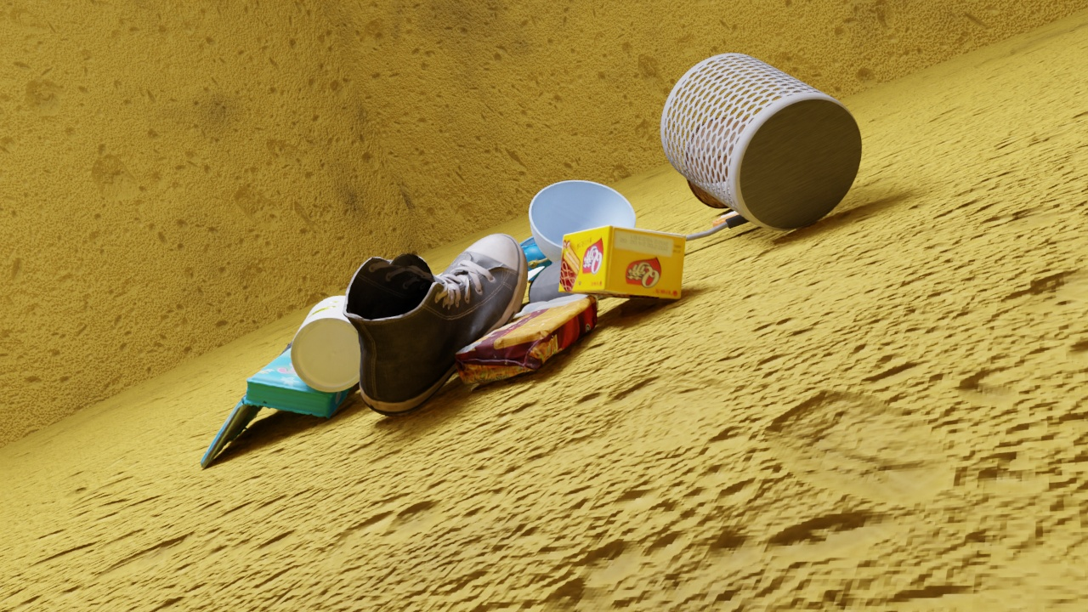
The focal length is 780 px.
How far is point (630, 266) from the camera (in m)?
0.722
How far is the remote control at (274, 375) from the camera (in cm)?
97.5
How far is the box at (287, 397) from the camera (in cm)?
91.9
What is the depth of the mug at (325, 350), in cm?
83.9
